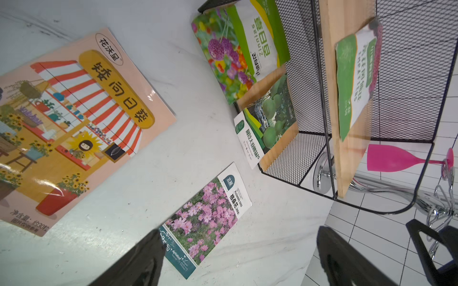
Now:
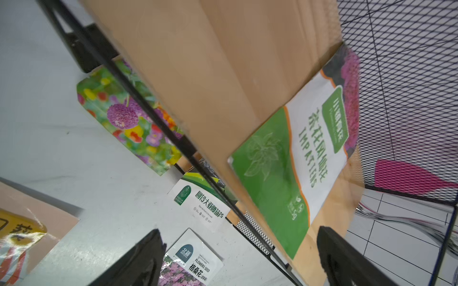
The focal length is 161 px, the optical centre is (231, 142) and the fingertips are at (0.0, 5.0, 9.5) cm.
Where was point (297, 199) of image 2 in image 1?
[348, 101]
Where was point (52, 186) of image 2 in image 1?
[163, 89]
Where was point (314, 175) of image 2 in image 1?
[357, 90]
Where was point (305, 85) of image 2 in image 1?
[362, 28]
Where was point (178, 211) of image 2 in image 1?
[230, 142]
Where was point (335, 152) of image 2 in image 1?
[366, 86]
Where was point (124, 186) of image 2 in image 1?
[203, 107]
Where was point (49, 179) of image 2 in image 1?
[163, 82]
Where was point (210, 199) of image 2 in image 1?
[253, 140]
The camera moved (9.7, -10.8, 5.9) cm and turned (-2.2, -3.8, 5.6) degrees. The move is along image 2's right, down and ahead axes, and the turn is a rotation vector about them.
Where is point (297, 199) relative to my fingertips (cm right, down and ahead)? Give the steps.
In image 1: (348, 101)
Lens distortion: small
Corrected for the turn = (348, 101) rotated by (2.2, 3.8, -5.6) degrees = (361, 79)
Shift in y = 79 − 199 = -120 px
Pixels from centre = 79 − 142 = -63 px
Depth = (focal length × move down − pixels from centre × move ahead) / shift = (161 × (-10.8) − (-63) × 5.9) / (-120) = (-1738.8 − (-371.7)) / (-120) = -1367.1 / (-120) = 11.4 cm
Right of the camera ≈ 4.6 cm
Down from the camera ≈ 3.8 cm
From the fingertips = (right, down, depth) − fingertips = (4.6, 3.8, 11.4) − (0.0, 5.0, 9.5) = (4.6, -1.2, 1.9) cm
Would the fingertips close on that exact spot? no
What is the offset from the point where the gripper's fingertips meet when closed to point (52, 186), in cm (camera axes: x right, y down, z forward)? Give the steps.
In image 1: (163, 89)
Lens distortion: small
Corrected for the turn = (163, 89) rotated by (2.2, 3.8, -5.6) degrees = (169, 90)
Shift in x = 169 − 52 = 117 px
Pixels from centre = 169 − 231 = -62 px
Depth = (focal length × move right − pixels from centre × move ahead) / shift = (161 × 9.7 − (-62) × 5.9) / 117 = (1561.7 − (-365.8)) / 117 = 1927.5 / 117 = 16.5 cm
Right of the camera ≈ -18.5 cm
Down from the camera ≈ 4.3 cm
From the fingertips = (right, down, depth) − fingertips = (-18.5, 4.3, 16.5) − (0.0, 5.0, 9.5) = (-18.5, -0.7, 7.0) cm
Would the fingertips close on that exact spot? no
